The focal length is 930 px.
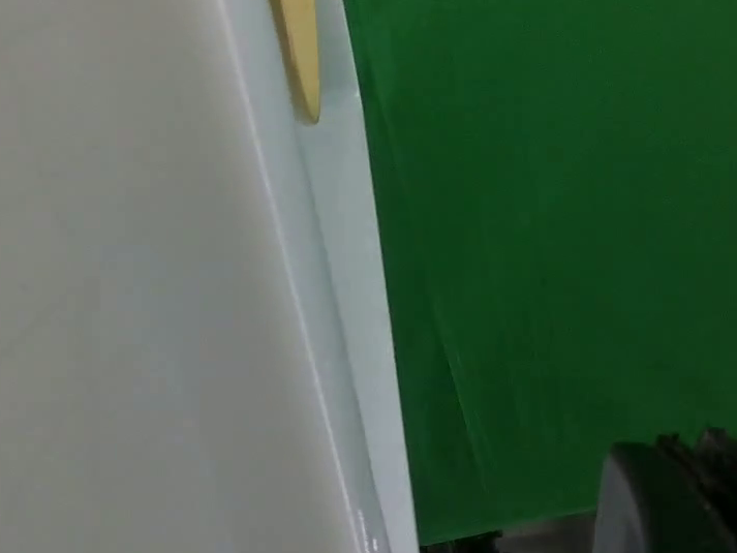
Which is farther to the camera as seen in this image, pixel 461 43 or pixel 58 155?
pixel 461 43

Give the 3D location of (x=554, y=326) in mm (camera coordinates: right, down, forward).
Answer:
(154, 41, 781)

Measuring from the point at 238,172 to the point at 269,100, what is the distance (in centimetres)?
1.3

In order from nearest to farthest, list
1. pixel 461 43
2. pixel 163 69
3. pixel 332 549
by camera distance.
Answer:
pixel 163 69 < pixel 332 549 < pixel 461 43

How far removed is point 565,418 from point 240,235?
748 mm

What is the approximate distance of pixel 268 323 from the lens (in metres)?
0.122

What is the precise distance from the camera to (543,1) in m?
0.648

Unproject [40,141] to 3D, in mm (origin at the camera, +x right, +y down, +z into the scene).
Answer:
(-38, -16, 107)

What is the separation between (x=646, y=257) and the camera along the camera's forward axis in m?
0.747

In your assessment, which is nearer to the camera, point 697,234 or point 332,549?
point 332,549

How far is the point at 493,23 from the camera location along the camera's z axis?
65.7 cm

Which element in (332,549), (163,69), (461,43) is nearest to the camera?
(163,69)

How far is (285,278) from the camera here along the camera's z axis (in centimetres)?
12.0

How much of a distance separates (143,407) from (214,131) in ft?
0.149

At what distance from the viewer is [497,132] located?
0.698 metres

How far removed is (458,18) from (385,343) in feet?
1.011

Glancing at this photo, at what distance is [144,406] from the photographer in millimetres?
131

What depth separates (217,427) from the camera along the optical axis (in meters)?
0.133

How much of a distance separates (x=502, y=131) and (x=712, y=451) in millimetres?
600

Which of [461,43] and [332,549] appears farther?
[461,43]

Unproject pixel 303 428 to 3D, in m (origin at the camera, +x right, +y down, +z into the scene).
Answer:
(-0.009, 0.022, 0.134)

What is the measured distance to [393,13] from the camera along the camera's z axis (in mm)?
653

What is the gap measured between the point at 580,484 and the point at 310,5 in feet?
2.039
